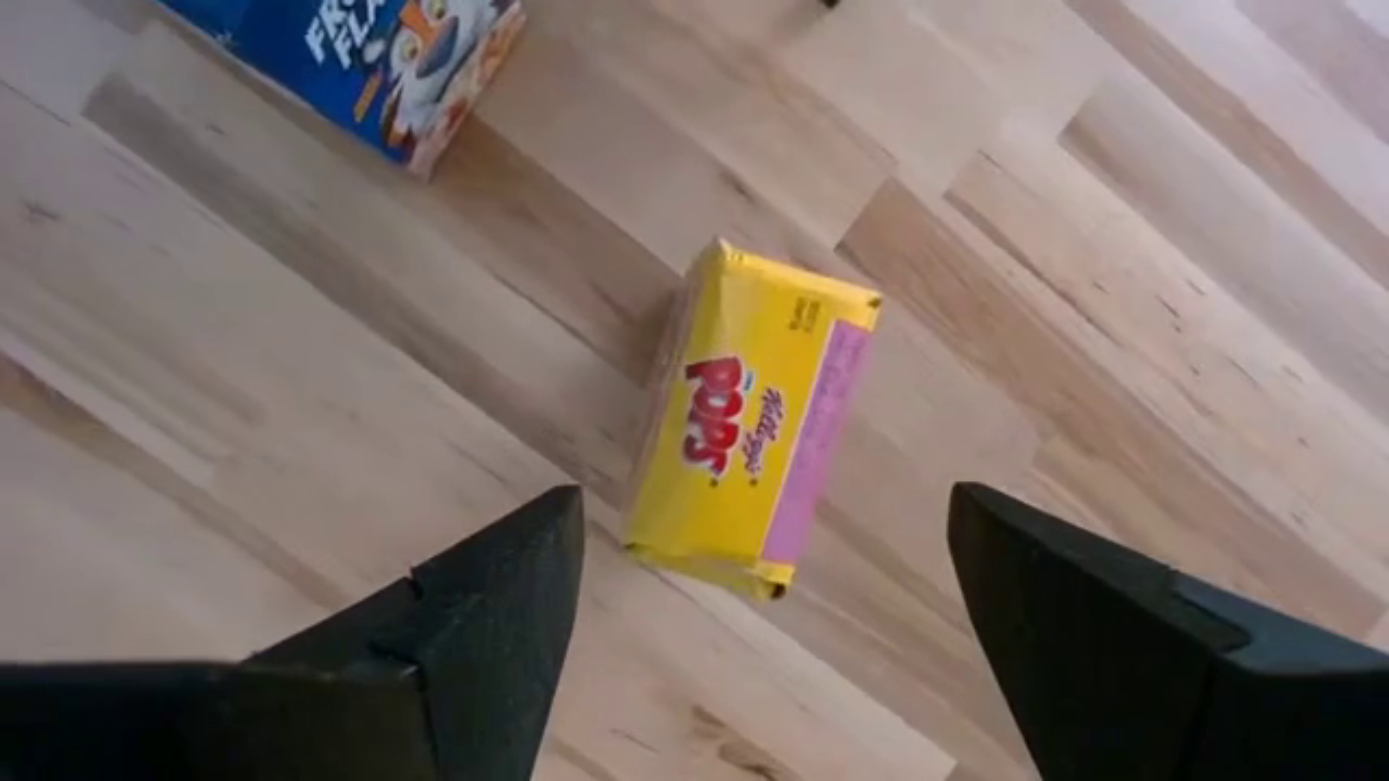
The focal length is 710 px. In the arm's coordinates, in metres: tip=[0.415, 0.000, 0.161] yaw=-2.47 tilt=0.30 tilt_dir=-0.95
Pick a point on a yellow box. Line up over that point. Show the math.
Yellow box: at (747, 417)
Going straight down, the gripper lands at: (755, 468)
Gap right in the image ~ -0.002 m
Gap up in the image ~ 0.010 m
Image right, in the arm's axes = (cos(yaw), sin(yaw)) = (cos(-2.47), sin(-2.47)) = (-0.783, -0.622)
Image up, in the arm's axes = (-sin(yaw), cos(yaw)) = (0.622, -0.783)
Move = gap right * image right + gap up * image up = -0.002 * (-0.783, -0.622) + 0.010 * (0.622, -0.783) = (0.008, -0.007) m
New position = tip + move = (0.415, 0.000) + (0.008, -0.007) = (0.423, -0.007) m
Distance to move = sqrt(0.008**2 + (-0.007)**2) = 0.011 m
Already lined up (within 0.02 m)? 0.011 < 0.02, so yes
